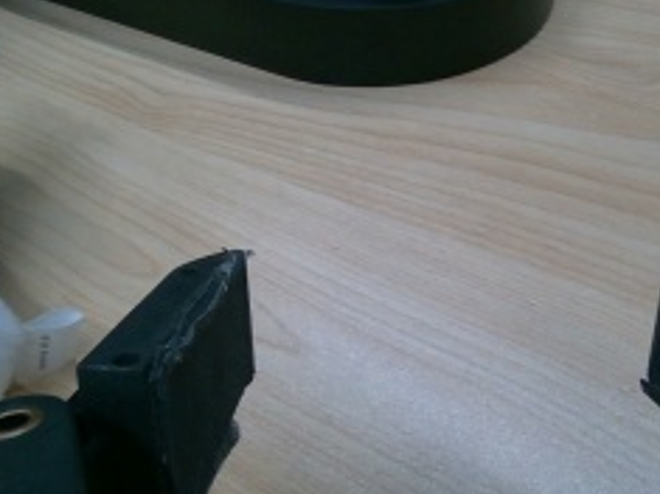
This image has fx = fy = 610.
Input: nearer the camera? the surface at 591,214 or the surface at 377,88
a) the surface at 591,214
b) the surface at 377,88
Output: a)
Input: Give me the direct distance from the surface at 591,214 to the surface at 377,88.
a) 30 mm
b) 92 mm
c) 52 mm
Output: b)
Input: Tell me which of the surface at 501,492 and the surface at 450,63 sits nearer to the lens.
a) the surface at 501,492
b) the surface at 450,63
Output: a)
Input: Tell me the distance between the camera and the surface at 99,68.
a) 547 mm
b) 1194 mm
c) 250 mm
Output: c)
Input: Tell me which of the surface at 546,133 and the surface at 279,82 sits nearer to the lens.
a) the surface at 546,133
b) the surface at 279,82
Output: a)
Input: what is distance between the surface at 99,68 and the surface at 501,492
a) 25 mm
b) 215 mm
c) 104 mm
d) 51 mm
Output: b)
